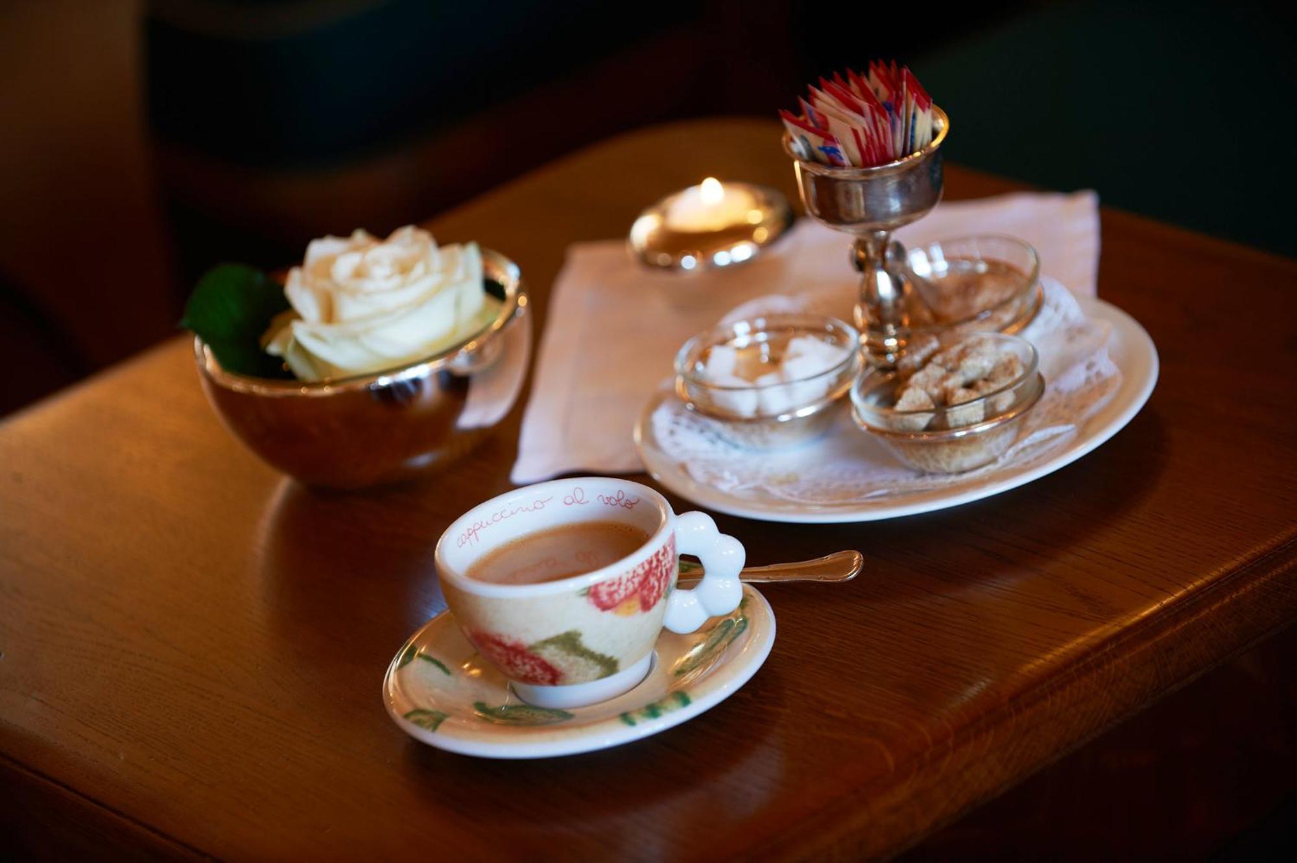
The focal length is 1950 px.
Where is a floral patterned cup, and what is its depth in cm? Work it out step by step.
Pixel: (591, 604)
Edge pixels: (451, 609), (742, 568)
Size in the image = √((742 - 451)² + (609 - 568)²) = 294 px
True size ≈ 11.6 cm
Depth = focal length · true size / size in the image = 1950 · 11.6 / 294 = 76.9 cm
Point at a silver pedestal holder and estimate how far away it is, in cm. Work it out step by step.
Pixel: (871, 232)
Edge pixels: (874, 167), (890, 364)
Size in the image = √((890 - 874)² + (364 - 167)²) = 198 px
True size ≈ 9.6 cm
Depth = focal length · true size / size in the image = 1950 · 9.6 / 198 = 94.5 cm
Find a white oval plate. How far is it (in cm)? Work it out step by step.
Pixel: (919, 502)
Edge pixels: (670, 490), (1149, 393)
Size in the image = √((1149 - 670)² + (490 - 393)²) = 489 px
True size ≈ 22.6 cm
Depth = focal length · true size / size in the image = 1950 · 22.6 / 489 = 90.1 cm
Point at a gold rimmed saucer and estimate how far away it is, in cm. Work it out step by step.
Pixel: (523, 729)
Edge pixels: (390, 713), (760, 666)
Size in the image = √((760 - 390)² + (713 - 666)²) = 373 px
True size ≈ 15.0 cm
Depth = focal length · true size / size in the image = 1950 · 15.0 / 373 = 78.4 cm
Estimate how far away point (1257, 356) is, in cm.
98.0
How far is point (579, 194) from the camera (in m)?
1.384
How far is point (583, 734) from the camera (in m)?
0.753
